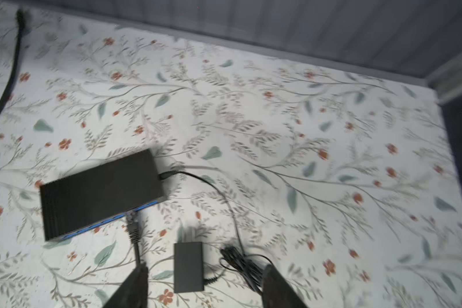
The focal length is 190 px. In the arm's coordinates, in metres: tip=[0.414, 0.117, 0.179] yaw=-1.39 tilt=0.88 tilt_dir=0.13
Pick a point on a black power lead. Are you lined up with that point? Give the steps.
Black power lead: pixel (245, 267)
Where the gripper would land if it went straight down: (196, 263)
Error right in the picture ≈ 0.060 m
Error up in the picture ≈ -0.006 m
Picture right, in the arm's axes = (cos(yaw), sin(yaw)) = (cos(-1.39), sin(-1.39)) = (0.180, -0.984)
Picture up, in the arm's axes = (-sin(yaw), cos(yaw)) = (0.984, 0.180)
Move = error right · picture right + error up · picture up = 0.060 · (0.180, -0.984) + (-0.006) · (0.984, 0.180) = (0.005, -0.060) m
Goal = tip + move = (0.414, 0.117) + (0.005, -0.060) = (0.419, 0.057) m
Distance to move = √(0.005² + (-0.060)²) = 0.060 m
Lined up (within 0.02 m)? 0.060 ≥ 0.02, so no
